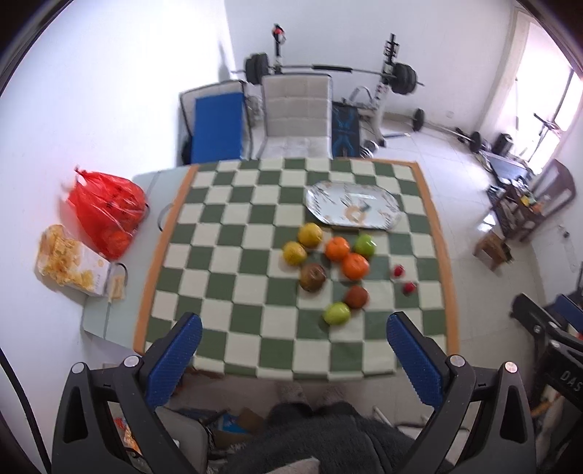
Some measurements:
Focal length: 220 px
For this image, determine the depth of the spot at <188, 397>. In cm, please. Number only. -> 94.2
